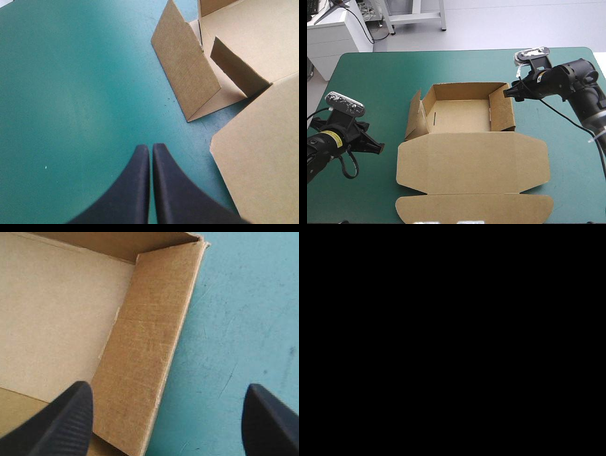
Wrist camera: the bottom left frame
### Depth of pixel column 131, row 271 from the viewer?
About 36.6 cm

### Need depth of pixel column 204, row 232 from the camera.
About 38.5 cm

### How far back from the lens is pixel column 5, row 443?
About 8.2 cm

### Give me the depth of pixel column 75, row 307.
About 35.9 cm

